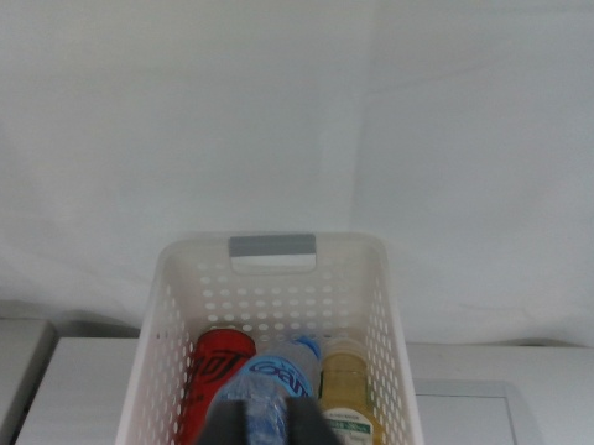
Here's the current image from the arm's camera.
Q: Compute the depth of the spot at pixel (146, 408) in camera coordinates. (in cm)
A: 39.5 cm
Q: Camera-to-spot at pixel (410, 193) range in cm?
A: 40.3 cm
Q: Has the spot at pixel (193, 236) got more than 90 cm of space between it and the camera? Answer yes or no.
A: no
